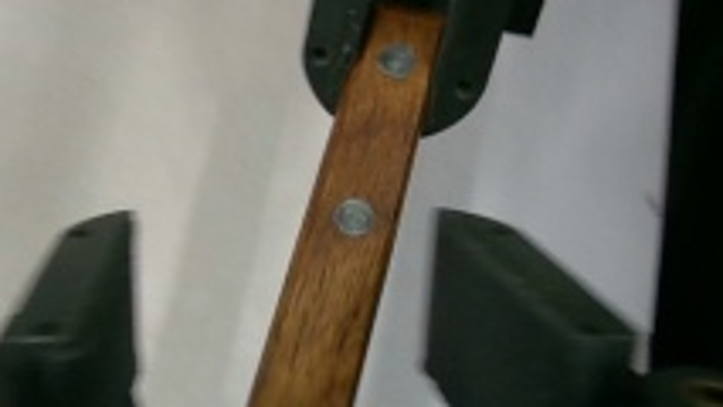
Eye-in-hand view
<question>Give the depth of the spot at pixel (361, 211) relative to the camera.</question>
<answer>Roughly 11.4 cm</answer>
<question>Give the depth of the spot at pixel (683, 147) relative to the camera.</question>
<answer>Roughly 19.3 cm</answer>
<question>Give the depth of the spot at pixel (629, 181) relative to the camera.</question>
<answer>Roughly 18.4 cm</answer>
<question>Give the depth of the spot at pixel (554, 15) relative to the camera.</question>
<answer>Roughly 19.5 cm</answer>
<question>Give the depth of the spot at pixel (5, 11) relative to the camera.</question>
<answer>Roughly 18.7 cm</answer>
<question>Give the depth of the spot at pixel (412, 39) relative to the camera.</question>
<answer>Roughly 12.2 cm</answer>
